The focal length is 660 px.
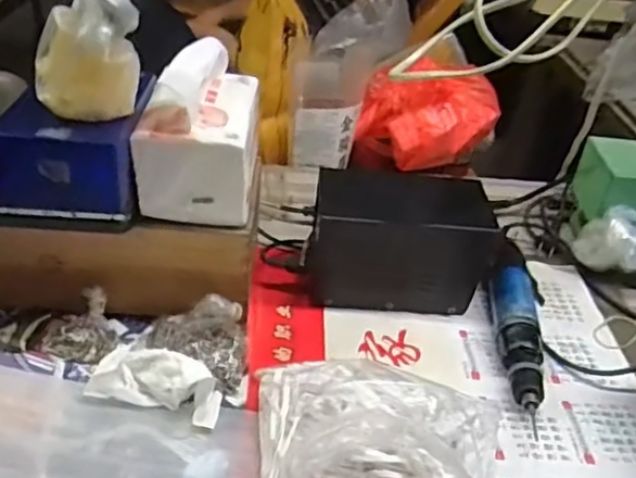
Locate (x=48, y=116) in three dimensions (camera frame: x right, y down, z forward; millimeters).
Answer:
(-200, -90, 489)

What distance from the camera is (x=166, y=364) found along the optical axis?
1.675 feet

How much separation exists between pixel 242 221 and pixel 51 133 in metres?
0.161

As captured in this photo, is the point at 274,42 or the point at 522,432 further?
the point at 274,42

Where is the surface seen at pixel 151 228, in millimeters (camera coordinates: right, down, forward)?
(-138, -9, 547)

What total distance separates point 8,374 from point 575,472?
1.441 feet

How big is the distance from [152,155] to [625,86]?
1033mm

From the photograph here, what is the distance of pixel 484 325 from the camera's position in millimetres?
627

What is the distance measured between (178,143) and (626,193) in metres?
0.495

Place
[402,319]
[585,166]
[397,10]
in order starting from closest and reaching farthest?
[402,319]
[585,166]
[397,10]

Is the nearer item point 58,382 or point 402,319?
point 58,382

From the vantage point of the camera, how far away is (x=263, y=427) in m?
0.479

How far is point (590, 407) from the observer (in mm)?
557

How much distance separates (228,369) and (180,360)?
4.5 cm

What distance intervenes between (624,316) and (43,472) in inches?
21.33

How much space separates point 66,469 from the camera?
1.500 ft

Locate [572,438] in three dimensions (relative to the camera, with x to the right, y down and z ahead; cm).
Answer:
(20.3, 15.9, 52.7)

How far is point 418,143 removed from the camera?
82.9 cm

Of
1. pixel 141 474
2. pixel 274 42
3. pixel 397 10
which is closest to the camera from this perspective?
pixel 141 474

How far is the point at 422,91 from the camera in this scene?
83.3cm

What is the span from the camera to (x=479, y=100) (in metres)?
0.865

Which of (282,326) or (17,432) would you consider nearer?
(17,432)

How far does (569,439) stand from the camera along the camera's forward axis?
52.5 centimetres
